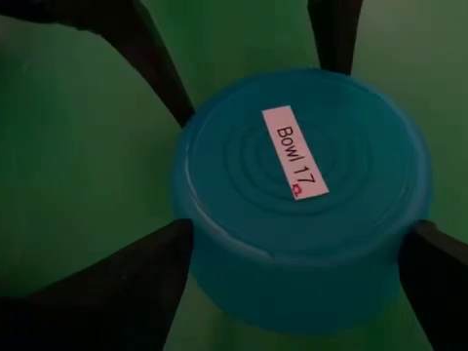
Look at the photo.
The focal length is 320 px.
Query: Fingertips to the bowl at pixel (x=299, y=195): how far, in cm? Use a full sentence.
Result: The gap between the jaw tips and the bowl at pixel (x=299, y=195) is about 1.5 cm.
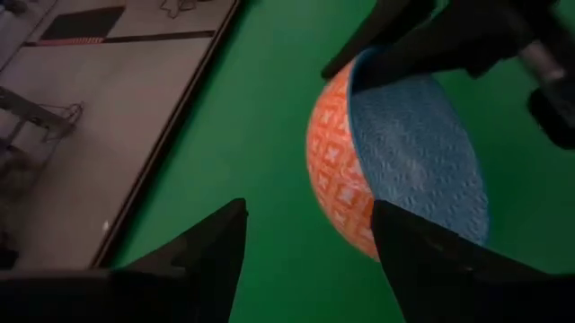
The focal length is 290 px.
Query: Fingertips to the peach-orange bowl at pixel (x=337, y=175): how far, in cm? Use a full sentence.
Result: The gap between the jaw tips and the peach-orange bowl at pixel (x=337, y=175) is about 2.4 cm.
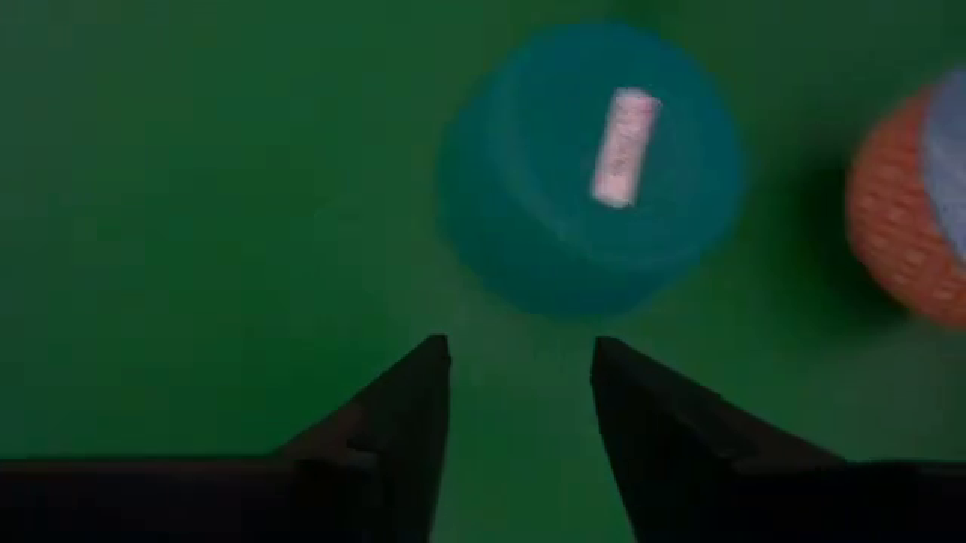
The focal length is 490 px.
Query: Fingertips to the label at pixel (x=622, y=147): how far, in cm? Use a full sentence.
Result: The gap between the jaw tips and the label at pixel (x=622, y=147) is about 9.8 cm.
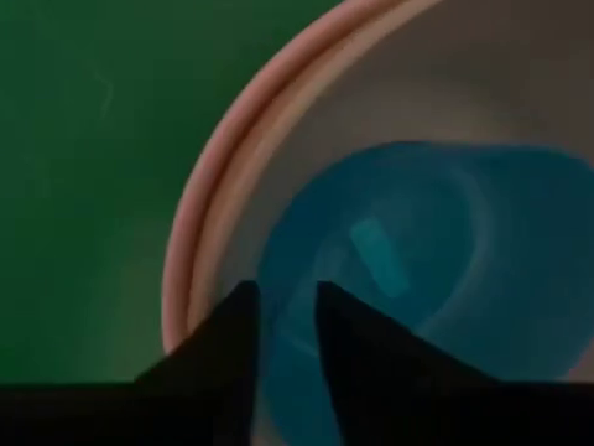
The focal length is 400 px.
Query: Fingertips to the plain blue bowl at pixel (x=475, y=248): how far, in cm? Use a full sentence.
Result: The gap between the jaw tips and the plain blue bowl at pixel (x=475, y=248) is about 8.0 cm.
